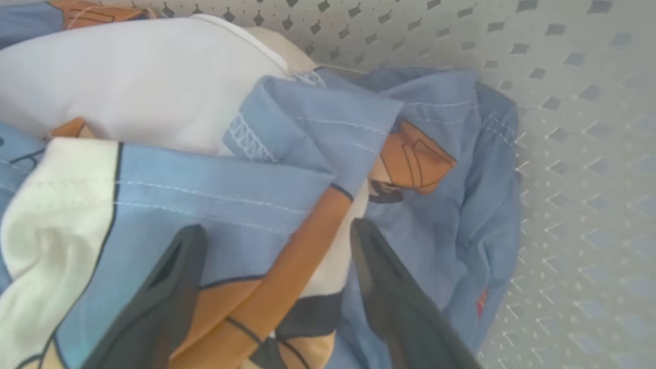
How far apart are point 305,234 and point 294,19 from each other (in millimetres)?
67

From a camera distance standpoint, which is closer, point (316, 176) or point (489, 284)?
point (316, 176)

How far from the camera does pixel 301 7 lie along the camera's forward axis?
0.11m

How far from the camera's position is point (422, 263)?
12.8cm

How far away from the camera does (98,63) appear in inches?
3.65

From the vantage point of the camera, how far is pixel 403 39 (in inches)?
4.73

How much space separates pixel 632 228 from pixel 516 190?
0.115 feet

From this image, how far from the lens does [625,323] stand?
0.12 metres

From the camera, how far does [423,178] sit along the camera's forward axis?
116 millimetres

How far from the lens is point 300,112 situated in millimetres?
95

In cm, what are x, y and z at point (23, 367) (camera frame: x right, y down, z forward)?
(-7.6, 4.6, 8.5)

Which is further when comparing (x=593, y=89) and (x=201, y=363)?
(x=593, y=89)

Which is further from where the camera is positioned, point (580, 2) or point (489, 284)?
point (489, 284)

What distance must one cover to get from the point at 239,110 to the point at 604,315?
125 mm

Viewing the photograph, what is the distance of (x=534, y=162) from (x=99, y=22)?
5.90 inches

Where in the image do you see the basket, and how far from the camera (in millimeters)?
(557,54), 109 millimeters

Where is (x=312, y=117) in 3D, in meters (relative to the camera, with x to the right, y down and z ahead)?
(-0.004, -0.017, 0.095)

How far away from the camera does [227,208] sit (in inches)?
3.51

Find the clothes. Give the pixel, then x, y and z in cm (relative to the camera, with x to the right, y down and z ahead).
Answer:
(133, 84), at (-5.3, -2.7, 9.4)
